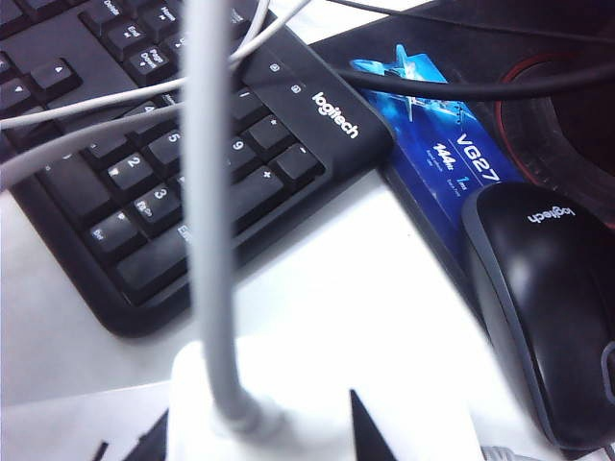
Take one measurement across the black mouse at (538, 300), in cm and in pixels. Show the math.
Physical span ≈ 9.6 cm
Endpoints: (538, 187), (538, 424)
Apparent span = 424 − 187 = 237 px
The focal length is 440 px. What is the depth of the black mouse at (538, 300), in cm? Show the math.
Depth = focal length × physical span ÷ apparent span = 440 × 9.6 ÷ 237 = 17.8 cm
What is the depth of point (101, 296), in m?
0.164
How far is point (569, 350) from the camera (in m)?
0.160
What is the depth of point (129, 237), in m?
0.169
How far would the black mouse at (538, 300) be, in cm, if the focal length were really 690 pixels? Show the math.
Depth = focal length × physical span ÷ apparent span = 690 × 9.6 ÷ 237 = 27.9 cm
